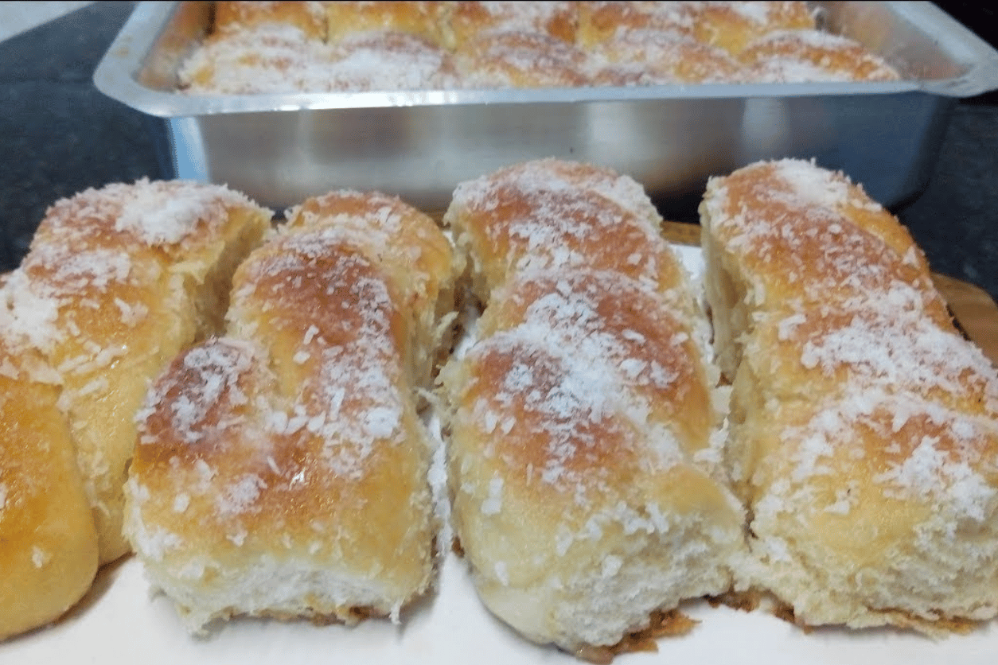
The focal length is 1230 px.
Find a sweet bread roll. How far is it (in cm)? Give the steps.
Pixel: (581, 415)
Edge pixels: (549, 160), (613, 650)
Span in the image = √((613 − 549)² + (650 − 160)²) = 494 px
True span ≈ 11.1 cm
Depth = focal length × true span ÷ span in the image = 1230 × 11.1 ÷ 494 = 27.6 cm
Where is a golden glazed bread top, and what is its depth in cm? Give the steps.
Pixel: (306, 416)
Edge pixels: (236, 610), (380, 195)
Span in the image = √((380 − 236)² + (610 − 195)²) = 439 px
True span ≈ 9.9 cm
Depth = focal length × true span ÷ span in the image = 1230 × 9.9 ÷ 439 = 27.7 cm
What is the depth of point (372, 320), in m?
0.300
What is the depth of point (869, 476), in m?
0.268
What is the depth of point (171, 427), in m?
0.271
